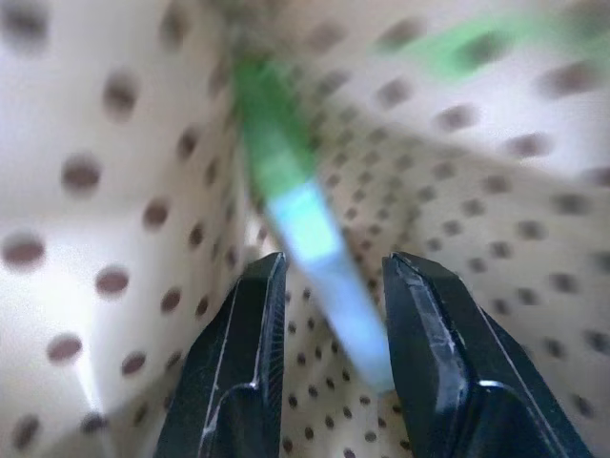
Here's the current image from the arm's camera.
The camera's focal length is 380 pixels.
Compute the depth of the slim bright green marker at (306, 230) in camera coordinates. Measure in centimeters. Round it.
11 centimeters
Compute the depth of the spot at (83, 402) in camera coordinates. Measure in centimeters. Round it.
6 centimeters
Compute the depth of the spot at (255, 389) in camera coordinates. Measure in centimeters. Round it.
6 centimeters
Compute the depth of the spot at (476, 219) in camera coordinates. Measure in centimeters. Round it.
9 centimeters
Compute the depth of the spot at (158, 404) in camera coordinates. Measure in centimeters. Round it.
7 centimeters
Compute the depth of the spot at (141, 343) in camera coordinates. Measure in centimeters. Round it.
6 centimeters
I'd like the distance from the camera to the spot at (528, 171). Measure in centimeters. Round it.
6 centimeters
